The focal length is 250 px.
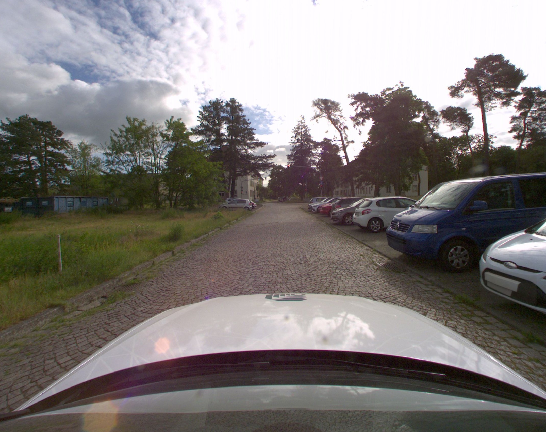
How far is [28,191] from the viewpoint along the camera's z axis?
1821 inches

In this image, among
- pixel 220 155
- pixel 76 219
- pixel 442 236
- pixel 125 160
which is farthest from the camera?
pixel 220 155

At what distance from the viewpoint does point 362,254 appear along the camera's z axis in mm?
6576

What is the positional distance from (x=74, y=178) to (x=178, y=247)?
191 ft

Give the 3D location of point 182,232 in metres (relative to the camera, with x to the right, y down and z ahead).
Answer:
(-3.19, 0.57, 8.96)

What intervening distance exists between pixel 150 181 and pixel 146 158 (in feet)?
11.8

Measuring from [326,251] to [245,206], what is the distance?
21.8 meters

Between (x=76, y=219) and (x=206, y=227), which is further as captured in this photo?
(x=76, y=219)

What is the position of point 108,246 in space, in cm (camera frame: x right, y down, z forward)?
(-478, 84, 744)

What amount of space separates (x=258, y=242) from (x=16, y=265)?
5.63 meters

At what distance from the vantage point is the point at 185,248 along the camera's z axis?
8.51 meters

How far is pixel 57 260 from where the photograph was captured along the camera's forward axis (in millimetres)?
5613

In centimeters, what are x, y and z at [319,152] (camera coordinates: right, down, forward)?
(1312, -1757, 6757)

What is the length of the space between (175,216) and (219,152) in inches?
1256

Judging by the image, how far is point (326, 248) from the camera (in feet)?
23.8

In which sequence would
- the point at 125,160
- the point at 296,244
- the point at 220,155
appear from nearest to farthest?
the point at 296,244 → the point at 125,160 → the point at 220,155

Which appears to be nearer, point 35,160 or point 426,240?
point 426,240

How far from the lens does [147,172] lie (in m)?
24.7

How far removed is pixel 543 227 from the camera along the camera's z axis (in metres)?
3.88

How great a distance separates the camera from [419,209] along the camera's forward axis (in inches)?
223

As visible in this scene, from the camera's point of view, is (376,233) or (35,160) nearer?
(376,233)

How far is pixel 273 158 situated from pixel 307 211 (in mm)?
25418

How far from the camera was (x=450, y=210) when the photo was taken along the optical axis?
491 centimetres
